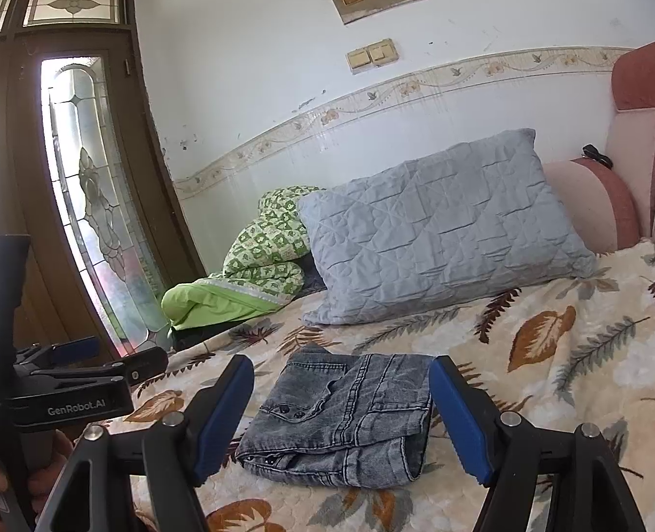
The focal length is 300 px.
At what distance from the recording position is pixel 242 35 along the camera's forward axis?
3.141 ft

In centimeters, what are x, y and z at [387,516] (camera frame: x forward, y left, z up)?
(21.5, -5.7, -24.7)

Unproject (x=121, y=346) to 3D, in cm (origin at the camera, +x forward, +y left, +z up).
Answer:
(95.8, 82.6, -31.0)

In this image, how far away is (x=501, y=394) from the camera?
32.0cm

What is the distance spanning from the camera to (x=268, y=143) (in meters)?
1.117

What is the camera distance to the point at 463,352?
1.414 ft

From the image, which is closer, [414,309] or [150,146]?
[414,309]

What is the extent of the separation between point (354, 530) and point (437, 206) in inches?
23.62

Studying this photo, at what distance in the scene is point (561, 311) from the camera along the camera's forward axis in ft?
1.331

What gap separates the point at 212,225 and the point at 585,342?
1473 mm

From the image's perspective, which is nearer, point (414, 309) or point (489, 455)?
point (489, 455)

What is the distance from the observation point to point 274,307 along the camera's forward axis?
0.796 meters

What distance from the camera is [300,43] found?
90.3 centimetres

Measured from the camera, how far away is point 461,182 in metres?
0.598

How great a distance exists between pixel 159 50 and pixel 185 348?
4.980ft

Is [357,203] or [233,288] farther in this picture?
[233,288]

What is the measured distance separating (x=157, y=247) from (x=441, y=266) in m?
1.177

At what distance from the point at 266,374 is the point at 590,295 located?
65.2 centimetres

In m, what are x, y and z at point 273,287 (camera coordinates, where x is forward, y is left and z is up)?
(0.806, 0.147, -0.059)

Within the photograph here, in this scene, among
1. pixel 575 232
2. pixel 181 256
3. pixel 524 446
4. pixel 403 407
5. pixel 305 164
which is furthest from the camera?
pixel 181 256

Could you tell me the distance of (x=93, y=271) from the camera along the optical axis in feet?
2.951

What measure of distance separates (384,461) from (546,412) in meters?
0.182

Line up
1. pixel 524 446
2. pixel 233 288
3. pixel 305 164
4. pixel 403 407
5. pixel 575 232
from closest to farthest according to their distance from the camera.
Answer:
1. pixel 524 446
2. pixel 403 407
3. pixel 575 232
4. pixel 233 288
5. pixel 305 164
